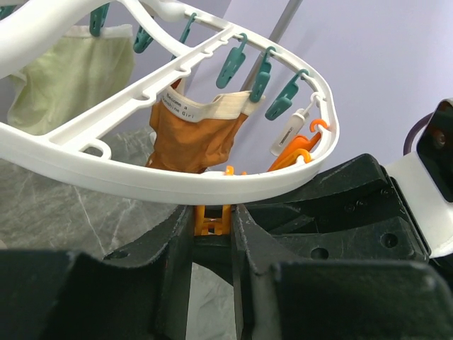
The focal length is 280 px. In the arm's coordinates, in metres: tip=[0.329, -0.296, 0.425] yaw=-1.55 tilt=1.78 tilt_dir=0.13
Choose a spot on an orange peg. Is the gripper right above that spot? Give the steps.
Orange peg: at (211, 222)
Spot straight below the gripper: (210, 210)
Error right in the image ~ 0.004 m
Error up in the image ~ -0.001 m
Image right, in the arm's axes = (cos(yaw), sin(yaw)) = (cos(-1.55), sin(-1.55)) = (0.021, -1.000)
Image up, in the arm's axes = (-sin(yaw), cos(yaw)) = (1.000, 0.021)
Move = error right * image right + error up * image up = 0.004 * (0.021, -1.000) + (-0.001) * (1.000, 0.021) = (-0.001, -0.004) m
Goal = tip + move = (0.329, -0.296) + (-0.001, -0.004) = (0.328, -0.300) m
Distance to move = sqrt((-0.001)**2 + (-0.004)**2) = 0.004 m
Lined up (within 0.02 m)? 0.004 < 0.02, so yes
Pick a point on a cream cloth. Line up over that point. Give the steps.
Cream cloth: at (71, 71)
Spot straight below the gripper: (210, 210)
Error right in the image ~ -0.195 m
Error up in the image ~ 0.313 m
Image right, in the arm's axes = (cos(yaw), sin(yaw)) = (cos(-1.55), sin(-1.55)) = (0.021, -1.000)
Image up, in the arm's axes = (-sin(yaw), cos(yaw)) = (1.000, 0.021)
Move = error right * image right + error up * image up = -0.195 * (0.021, -1.000) + 0.313 * (1.000, 0.021) = (0.309, 0.202) m
Goal = tip + move = (0.329, -0.296) + (0.309, 0.202) = (0.638, -0.094) m
Distance to move = sqrt(0.309**2 + 0.202**2) = 0.369 m
Lined up already (within 0.02 m)? 0.369 >= 0.02, so no
